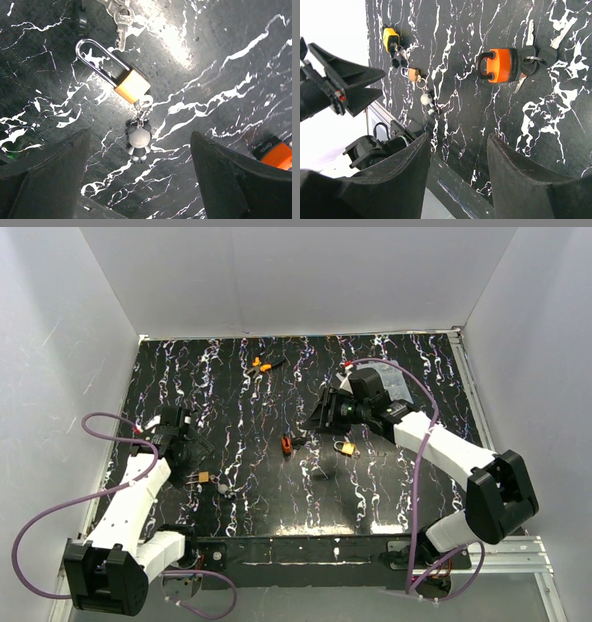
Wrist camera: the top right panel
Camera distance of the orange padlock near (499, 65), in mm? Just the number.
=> 241
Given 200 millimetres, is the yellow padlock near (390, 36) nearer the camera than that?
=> Nope.
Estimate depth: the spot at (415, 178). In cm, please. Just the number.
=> 10.1
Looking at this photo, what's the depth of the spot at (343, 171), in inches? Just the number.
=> 17.7
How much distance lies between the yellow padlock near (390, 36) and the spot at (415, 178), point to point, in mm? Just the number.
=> 438
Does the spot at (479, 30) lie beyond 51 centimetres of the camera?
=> Nope.
